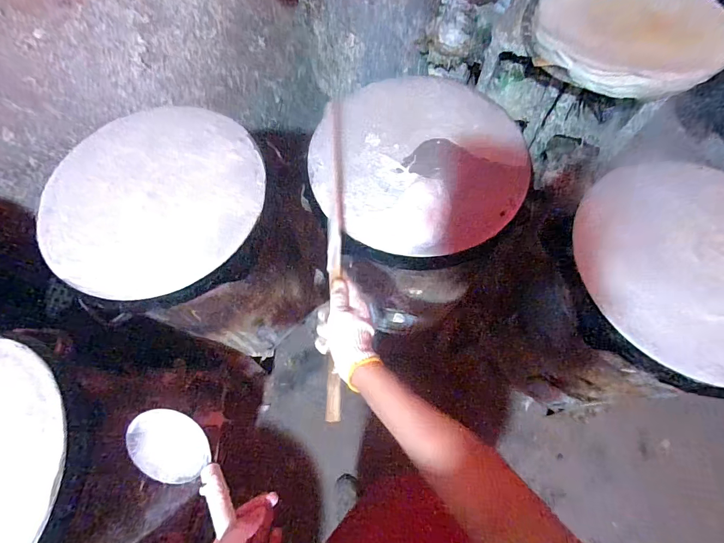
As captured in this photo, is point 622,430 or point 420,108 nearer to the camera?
point 420,108

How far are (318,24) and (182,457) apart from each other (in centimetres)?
95.8

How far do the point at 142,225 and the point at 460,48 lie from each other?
795 millimetres

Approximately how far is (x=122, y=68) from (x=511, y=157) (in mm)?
966

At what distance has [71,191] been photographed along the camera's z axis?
0.638m

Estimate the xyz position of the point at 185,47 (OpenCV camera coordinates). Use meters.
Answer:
(-0.468, -0.594, 1.010)

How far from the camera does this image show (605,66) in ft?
2.478

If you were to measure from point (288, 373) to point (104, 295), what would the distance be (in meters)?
0.791

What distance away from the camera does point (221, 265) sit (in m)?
0.591

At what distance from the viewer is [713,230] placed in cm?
57.7

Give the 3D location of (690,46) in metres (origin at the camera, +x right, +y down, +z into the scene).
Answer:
(0.653, -0.447, 0.756)

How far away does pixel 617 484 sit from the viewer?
46.90 inches

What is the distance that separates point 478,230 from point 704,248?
0.329m

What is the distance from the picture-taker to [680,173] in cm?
59.6

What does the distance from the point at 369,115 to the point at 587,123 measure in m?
0.589

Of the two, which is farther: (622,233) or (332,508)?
(332,508)

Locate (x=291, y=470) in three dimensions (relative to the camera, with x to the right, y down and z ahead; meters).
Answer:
(-0.222, 0.629, 1.205)

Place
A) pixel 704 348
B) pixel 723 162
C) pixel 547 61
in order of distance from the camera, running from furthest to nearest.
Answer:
pixel 723 162
pixel 547 61
pixel 704 348

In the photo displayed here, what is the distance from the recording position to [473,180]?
2.037 feet

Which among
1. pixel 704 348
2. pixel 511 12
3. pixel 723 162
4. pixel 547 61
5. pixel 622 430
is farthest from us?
pixel 723 162

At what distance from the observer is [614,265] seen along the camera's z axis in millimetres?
591

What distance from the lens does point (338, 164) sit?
0.631 m
